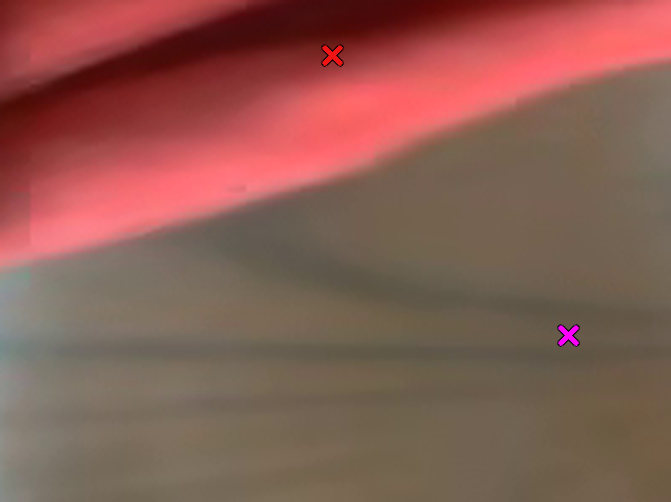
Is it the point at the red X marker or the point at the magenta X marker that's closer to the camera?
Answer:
The point at the red X marker.
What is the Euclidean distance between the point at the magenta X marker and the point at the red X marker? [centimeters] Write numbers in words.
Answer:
Ten centimetres.
